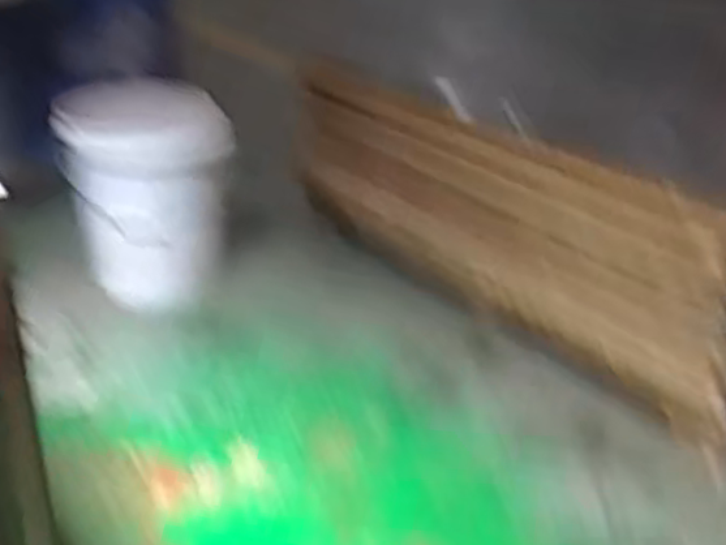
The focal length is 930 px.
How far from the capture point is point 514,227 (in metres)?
1.62

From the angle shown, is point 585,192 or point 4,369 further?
point 585,192

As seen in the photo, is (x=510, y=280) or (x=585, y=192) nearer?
(x=585, y=192)

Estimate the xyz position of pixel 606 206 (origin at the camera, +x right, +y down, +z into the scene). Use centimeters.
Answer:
(37.8, -10.2, 142.4)

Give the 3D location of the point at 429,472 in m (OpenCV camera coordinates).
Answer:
(0.101, 0.303, 1.404)

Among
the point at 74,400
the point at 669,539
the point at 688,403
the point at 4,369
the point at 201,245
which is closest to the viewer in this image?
the point at 4,369

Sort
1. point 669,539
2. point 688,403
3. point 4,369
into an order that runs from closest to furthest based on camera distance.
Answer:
point 4,369 < point 669,539 < point 688,403

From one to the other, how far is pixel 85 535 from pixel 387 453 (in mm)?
452

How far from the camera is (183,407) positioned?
159.5 centimetres

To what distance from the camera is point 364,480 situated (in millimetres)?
1422

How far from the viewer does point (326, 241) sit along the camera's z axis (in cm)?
206.2

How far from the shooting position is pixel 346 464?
143.6cm

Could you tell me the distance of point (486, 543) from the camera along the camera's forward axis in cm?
135.2

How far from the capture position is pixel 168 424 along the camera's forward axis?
1588 millimetres

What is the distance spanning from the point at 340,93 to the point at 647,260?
77.3 cm

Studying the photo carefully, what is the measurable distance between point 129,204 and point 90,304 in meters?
0.20

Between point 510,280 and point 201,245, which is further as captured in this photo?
point 201,245

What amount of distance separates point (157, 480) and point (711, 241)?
896mm

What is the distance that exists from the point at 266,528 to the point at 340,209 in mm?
818

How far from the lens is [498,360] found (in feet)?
5.57

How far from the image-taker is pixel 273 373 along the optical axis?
1.62 metres

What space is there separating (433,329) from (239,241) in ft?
1.79

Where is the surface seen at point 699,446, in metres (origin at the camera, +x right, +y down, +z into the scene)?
(0.529, 0.274, 1.439)
